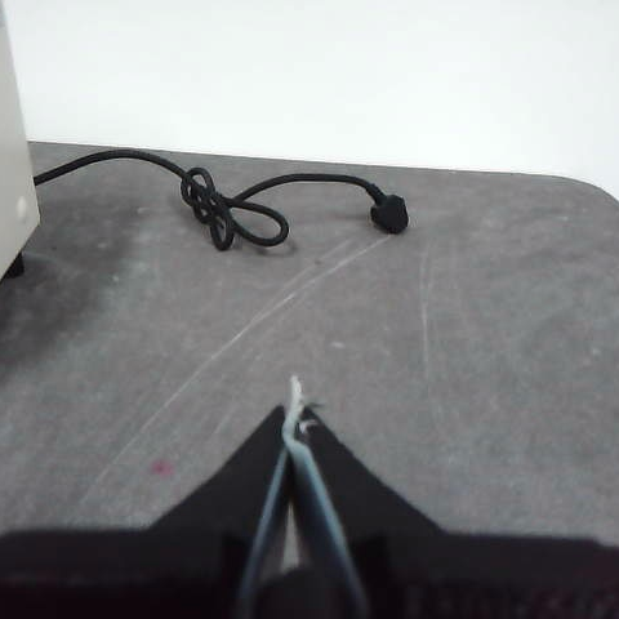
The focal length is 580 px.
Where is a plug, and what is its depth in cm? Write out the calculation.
Location: (388, 213)
Edge pixels: (383, 198), (395, 233)
Apparent size = √((395 - 383)² + (233 - 198)²) = 37 px
Real size ≈ 3.5 cm
Depth = focal length × real size / apparent size = 580 × 3.5 / 37 = 54.9 cm
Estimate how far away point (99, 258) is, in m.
0.470
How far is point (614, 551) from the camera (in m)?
0.057
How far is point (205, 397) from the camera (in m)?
0.339
